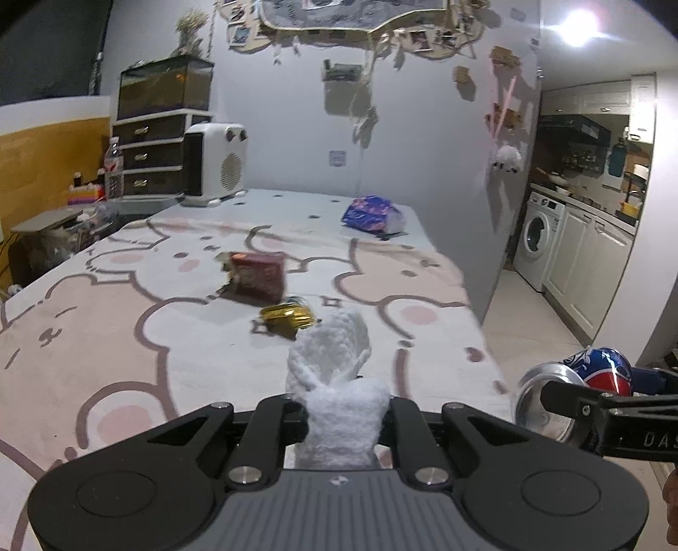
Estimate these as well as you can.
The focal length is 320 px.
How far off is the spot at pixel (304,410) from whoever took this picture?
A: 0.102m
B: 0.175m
A
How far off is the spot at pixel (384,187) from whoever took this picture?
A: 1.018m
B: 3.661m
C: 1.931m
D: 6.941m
A
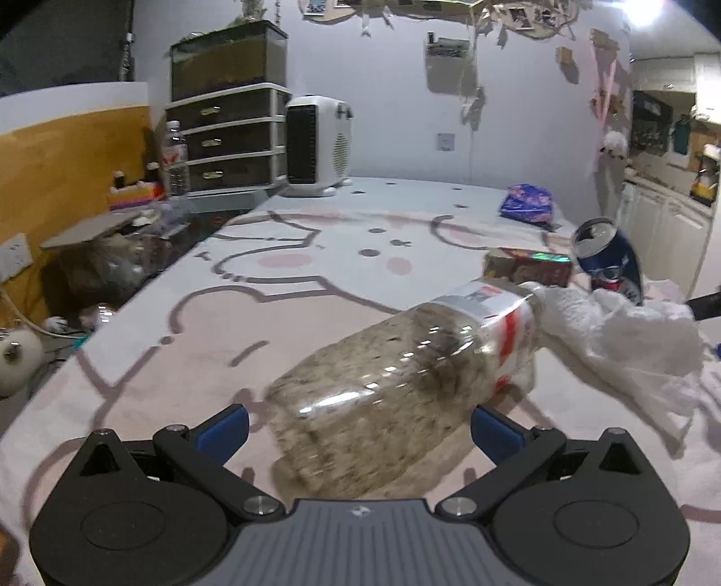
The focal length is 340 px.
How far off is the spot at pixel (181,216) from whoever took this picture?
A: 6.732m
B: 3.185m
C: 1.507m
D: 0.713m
D
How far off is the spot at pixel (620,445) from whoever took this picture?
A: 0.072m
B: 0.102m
A
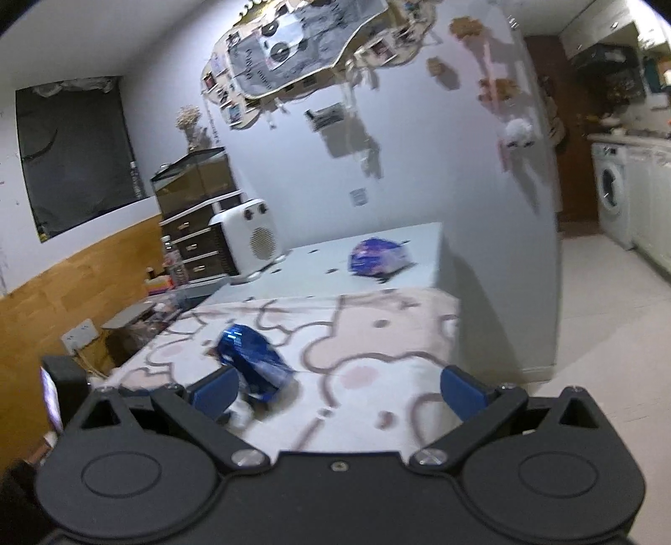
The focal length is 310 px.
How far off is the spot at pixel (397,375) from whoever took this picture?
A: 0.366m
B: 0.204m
A
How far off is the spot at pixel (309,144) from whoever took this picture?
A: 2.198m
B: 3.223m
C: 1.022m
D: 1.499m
C
